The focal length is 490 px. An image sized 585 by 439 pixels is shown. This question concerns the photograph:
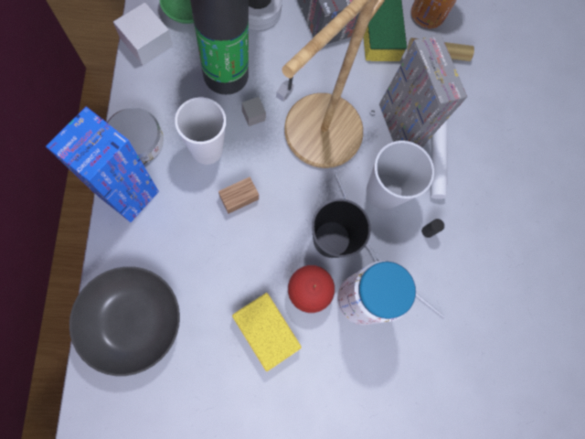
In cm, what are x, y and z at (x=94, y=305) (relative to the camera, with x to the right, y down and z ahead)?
(-28.2, 12.3, 69.4)

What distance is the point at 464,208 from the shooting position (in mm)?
795

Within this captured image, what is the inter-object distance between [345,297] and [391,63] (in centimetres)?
43.1

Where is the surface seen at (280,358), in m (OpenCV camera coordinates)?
(-0.017, 0.195, 0.685)

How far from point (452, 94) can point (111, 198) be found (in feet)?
1.52

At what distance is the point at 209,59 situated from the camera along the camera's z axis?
2.344 feet

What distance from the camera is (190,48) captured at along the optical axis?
32.35 inches

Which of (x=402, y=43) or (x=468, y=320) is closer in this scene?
(x=468, y=320)

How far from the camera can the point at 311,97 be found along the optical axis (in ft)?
2.64

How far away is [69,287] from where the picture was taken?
54.90 inches

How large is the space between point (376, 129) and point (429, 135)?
0.10 meters

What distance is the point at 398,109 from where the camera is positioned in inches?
29.87

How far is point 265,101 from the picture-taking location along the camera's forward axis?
2.658 ft

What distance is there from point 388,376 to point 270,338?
0.19 meters

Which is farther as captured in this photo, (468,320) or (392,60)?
(392,60)

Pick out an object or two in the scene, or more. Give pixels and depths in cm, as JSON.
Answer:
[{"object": "cube", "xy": [253, 111], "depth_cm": 77.2}, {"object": "block", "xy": [239, 195], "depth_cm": 73.9}, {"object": "box", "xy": [105, 164], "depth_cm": 55.4}]

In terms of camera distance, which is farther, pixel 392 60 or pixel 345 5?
pixel 392 60

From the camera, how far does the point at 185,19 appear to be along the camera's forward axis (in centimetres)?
82.9
